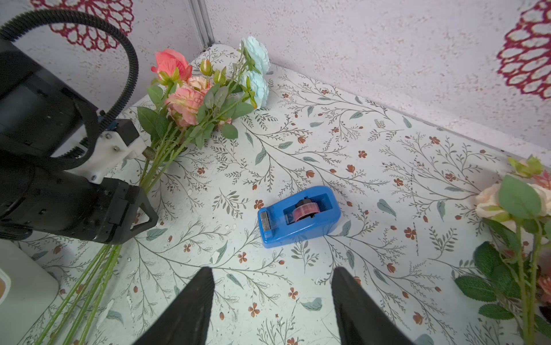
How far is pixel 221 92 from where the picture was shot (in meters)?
0.356

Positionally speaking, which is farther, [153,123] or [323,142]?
[323,142]

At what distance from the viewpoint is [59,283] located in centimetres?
28.1

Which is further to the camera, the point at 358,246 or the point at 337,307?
the point at 358,246

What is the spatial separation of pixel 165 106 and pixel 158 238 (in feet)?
0.674

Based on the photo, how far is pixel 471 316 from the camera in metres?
0.241

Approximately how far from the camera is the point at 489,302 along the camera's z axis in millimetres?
241

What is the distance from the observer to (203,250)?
0.292 meters

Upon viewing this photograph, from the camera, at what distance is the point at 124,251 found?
0.298 metres

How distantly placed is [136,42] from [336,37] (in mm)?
479

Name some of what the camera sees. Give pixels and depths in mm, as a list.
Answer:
- blue dispenser (298, 216): 265 mm

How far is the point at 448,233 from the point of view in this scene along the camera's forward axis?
0.949ft

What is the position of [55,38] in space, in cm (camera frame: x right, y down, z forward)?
(-41.6, -23.1, 36.6)

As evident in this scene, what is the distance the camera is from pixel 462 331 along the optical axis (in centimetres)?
23.4

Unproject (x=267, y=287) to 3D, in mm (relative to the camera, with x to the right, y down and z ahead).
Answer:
(-9, 152, 266)

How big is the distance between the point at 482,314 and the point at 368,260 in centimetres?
13.7

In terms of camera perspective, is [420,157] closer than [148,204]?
No

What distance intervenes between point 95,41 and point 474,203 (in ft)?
2.558
